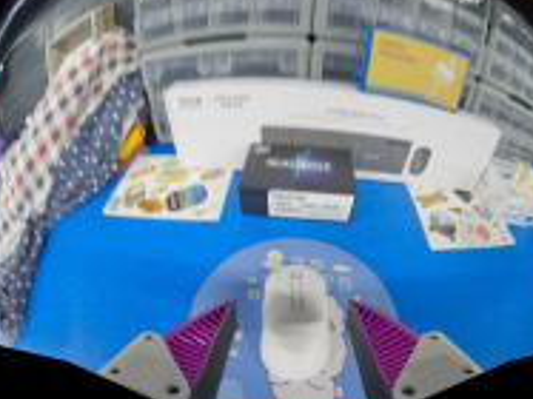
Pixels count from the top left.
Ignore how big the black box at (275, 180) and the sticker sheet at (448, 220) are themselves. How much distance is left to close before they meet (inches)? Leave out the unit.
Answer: 4.4
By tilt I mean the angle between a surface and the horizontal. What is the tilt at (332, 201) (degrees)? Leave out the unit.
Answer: 84
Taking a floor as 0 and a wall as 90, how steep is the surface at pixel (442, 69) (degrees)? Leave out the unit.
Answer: 90
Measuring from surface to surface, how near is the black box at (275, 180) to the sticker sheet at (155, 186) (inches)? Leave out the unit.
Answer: 1.2
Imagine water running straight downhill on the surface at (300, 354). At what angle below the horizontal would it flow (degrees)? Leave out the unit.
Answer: 47
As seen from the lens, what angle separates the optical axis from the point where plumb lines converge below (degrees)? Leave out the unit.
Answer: 45
